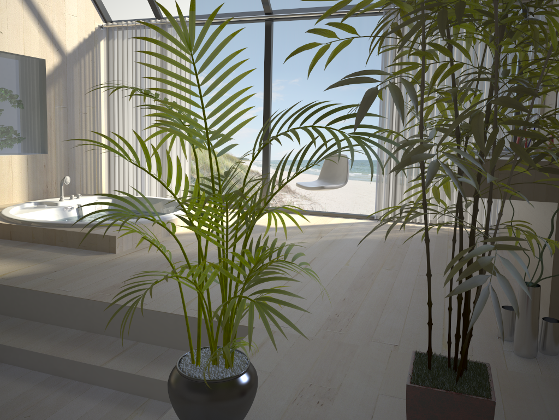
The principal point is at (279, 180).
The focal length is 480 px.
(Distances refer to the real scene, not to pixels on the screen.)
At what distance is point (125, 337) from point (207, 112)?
1282cm

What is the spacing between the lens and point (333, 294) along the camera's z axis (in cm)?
263

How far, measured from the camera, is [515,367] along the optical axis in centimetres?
184

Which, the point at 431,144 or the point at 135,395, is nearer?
the point at 431,144

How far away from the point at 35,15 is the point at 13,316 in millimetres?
3381

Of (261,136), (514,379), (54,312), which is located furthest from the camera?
(54,312)

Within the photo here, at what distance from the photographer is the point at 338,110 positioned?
1.24 metres

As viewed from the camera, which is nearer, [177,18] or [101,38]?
[177,18]

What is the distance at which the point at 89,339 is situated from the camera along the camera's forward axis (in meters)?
2.39

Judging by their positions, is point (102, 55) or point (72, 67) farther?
point (102, 55)

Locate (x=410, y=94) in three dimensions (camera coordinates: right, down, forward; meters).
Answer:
(0.25, -0.16, 0.92)

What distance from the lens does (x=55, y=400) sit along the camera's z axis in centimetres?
202

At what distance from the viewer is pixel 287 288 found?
271 centimetres

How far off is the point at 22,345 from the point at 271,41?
382cm

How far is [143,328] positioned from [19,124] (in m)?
3.33

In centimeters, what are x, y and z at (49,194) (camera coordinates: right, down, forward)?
(-244, 14, 512)

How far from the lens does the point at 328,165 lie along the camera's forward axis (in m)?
4.78

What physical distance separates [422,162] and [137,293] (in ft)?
6.31

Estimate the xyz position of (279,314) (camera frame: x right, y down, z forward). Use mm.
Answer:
(1, 328, 1187)

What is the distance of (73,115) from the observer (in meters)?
5.39

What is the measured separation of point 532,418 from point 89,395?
1705 millimetres

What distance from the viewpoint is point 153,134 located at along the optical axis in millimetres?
1683

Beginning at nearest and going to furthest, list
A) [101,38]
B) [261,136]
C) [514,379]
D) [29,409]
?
[261,136] < [514,379] < [29,409] < [101,38]
